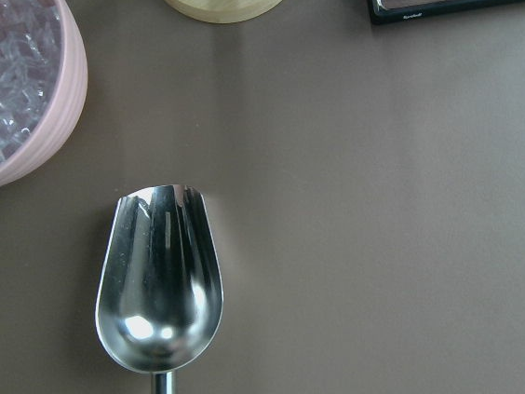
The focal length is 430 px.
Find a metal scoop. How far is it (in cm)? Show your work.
Position in the image: (160, 297)
Edges: (147, 372), (181, 185)
Size in the image = sqrt((181 - 147)^2 + (372 - 185)^2) = 190 px
Real size ≈ 14.7 cm
Distance from the camera = focal length * real size / size in the image = 430 * 14.7 / 190 = 33.3 cm
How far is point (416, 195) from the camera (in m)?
0.365
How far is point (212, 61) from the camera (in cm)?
37.7
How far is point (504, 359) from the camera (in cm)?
35.3
